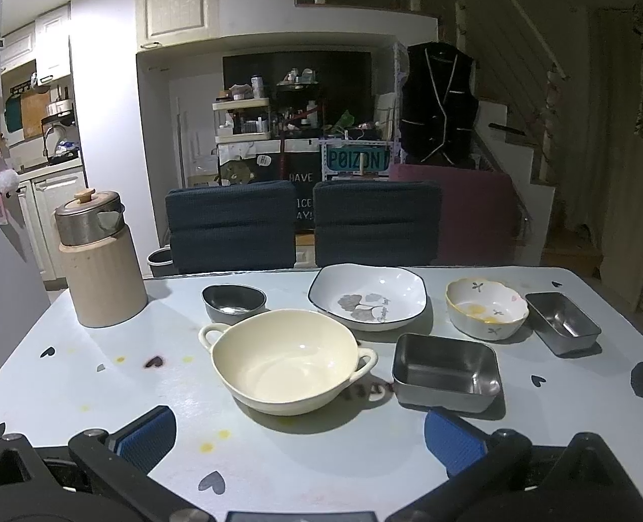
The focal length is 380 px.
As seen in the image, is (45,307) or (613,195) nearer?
(45,307)

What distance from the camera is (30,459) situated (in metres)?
0.062

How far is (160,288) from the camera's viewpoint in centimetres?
71.5

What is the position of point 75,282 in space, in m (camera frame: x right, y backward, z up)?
(-0.421, -0.550, -0.022)

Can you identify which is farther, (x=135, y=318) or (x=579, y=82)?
(x=579, y=82)

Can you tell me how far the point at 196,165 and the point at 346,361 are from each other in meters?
2.400

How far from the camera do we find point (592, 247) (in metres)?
2.583

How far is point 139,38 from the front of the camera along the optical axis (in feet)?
5.565

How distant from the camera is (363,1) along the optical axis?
70.53 inches

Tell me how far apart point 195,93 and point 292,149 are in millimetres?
872

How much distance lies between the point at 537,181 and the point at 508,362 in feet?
7.312

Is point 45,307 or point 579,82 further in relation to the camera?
point 579,82

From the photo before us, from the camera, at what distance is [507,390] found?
0.452m

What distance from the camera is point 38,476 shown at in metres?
0.057

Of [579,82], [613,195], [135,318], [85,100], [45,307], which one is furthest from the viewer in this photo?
[613,195]

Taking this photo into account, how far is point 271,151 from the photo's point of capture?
2182 mm

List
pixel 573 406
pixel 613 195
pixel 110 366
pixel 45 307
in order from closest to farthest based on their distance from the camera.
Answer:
pixel 573 406 < pixel 110 366 < pixel 45 307 < pixel 613 195

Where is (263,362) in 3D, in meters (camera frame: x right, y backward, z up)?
(-0.079, -0.501, -0.138)

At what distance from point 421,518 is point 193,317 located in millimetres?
614

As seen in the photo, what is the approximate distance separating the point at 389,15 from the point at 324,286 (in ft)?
6.066

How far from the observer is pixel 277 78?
214.1 cm

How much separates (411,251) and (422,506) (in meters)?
1.138

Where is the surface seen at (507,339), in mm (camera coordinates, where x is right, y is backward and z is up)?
(308, -558, -119)
